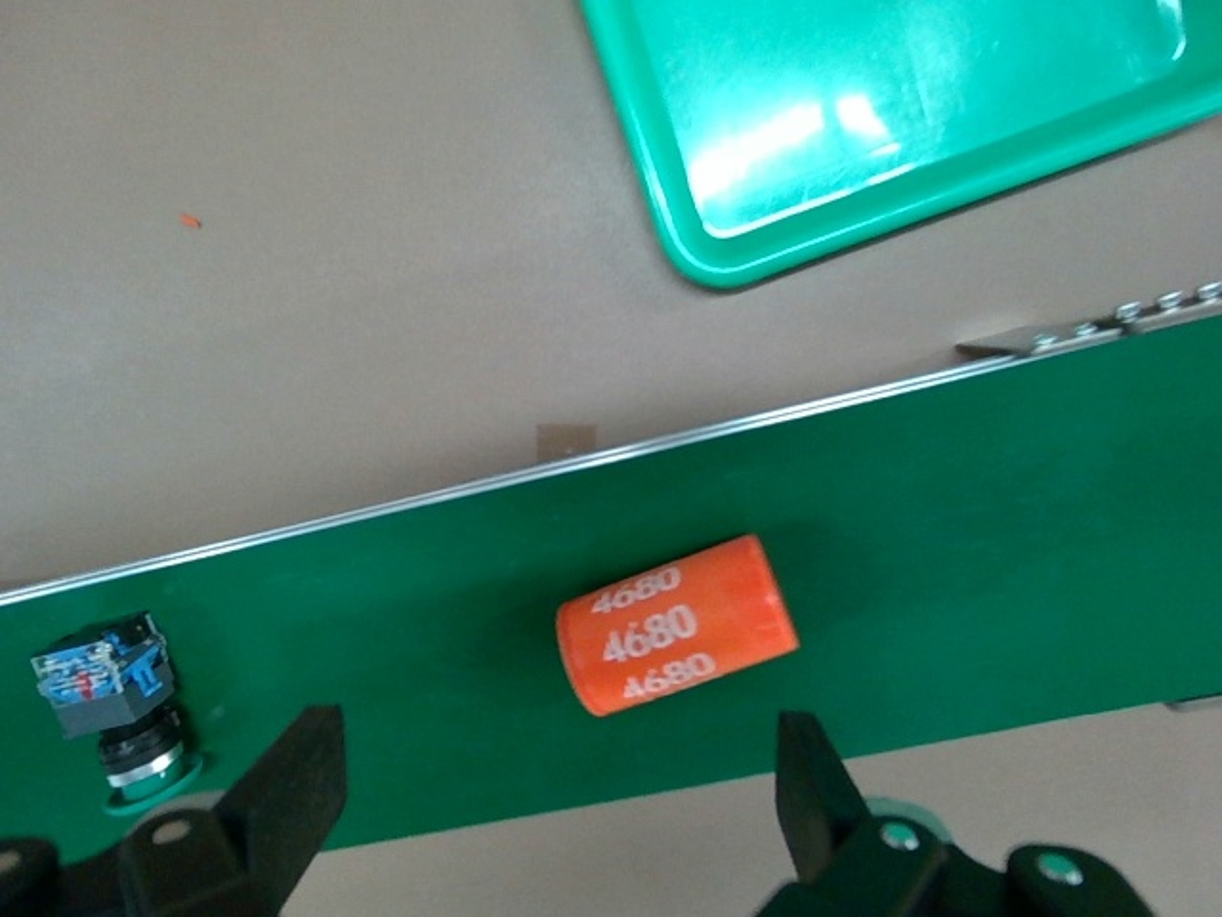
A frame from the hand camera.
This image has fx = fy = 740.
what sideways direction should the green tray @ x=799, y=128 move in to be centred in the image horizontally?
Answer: Left
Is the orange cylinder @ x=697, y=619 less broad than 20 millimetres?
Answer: No
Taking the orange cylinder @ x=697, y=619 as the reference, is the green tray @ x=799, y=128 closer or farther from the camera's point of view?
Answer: Farther
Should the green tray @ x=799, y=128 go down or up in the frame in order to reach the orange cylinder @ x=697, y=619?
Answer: Down
